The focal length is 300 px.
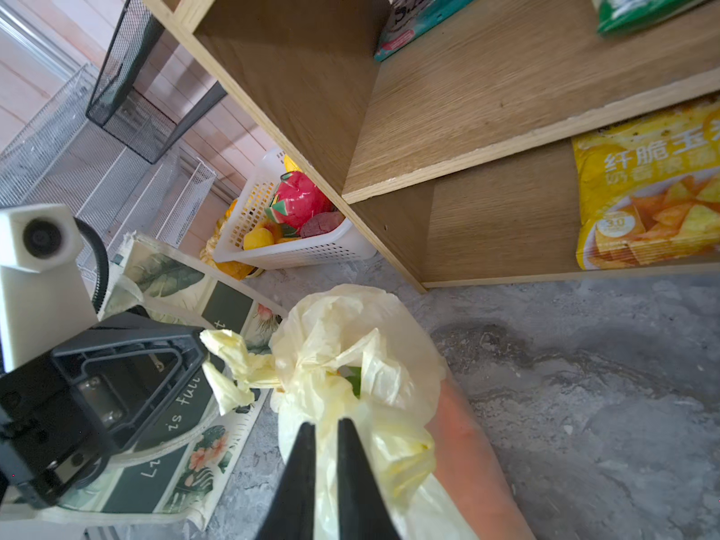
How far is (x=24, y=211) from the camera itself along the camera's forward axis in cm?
13.6

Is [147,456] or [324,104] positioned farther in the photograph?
[147,456]

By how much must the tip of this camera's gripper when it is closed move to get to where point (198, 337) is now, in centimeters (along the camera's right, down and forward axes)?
(-7.1, -1.6, 5.3)

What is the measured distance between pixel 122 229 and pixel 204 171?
22.4 cm

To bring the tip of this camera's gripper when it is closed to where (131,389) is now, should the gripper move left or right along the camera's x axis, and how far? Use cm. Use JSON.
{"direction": "left", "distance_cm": 11.8}

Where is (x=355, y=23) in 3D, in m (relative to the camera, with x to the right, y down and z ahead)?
(-0.006, -0.225, 0.292)

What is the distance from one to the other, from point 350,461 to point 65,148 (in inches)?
28.41

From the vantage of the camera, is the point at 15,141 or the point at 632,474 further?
the point at 15,141

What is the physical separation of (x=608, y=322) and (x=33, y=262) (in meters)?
0.391

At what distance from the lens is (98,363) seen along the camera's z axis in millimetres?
148

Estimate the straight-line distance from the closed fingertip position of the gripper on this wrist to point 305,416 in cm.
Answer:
3.3

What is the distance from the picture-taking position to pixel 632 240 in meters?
0.250

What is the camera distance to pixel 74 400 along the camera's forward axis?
14.6 centimetres

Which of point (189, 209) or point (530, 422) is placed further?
point (189, 209)

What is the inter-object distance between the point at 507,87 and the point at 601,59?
4.3 centimetres

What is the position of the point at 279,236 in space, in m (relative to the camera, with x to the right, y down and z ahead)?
(-0.156, -0.058, 0.551)

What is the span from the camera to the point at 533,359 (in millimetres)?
281

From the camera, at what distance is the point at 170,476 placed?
353mm

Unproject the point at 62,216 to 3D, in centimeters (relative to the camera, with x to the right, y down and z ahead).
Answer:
(-17.2, -2.9, 15.3)

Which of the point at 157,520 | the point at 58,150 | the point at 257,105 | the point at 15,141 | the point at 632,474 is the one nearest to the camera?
the point at 257,105

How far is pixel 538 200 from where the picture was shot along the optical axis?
12.68 inches

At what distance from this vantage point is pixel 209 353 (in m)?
0.152

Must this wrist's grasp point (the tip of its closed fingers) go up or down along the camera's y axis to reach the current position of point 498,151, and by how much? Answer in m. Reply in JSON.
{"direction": "up", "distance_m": 0.114}

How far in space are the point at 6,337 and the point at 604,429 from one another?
1.223 feet

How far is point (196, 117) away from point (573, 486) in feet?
1.884

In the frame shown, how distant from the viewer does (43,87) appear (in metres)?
0.538

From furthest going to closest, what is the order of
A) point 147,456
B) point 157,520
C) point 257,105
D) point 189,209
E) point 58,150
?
point 189,209 → point 58,150 → point 157,520 → point 147,456 → point 257,105
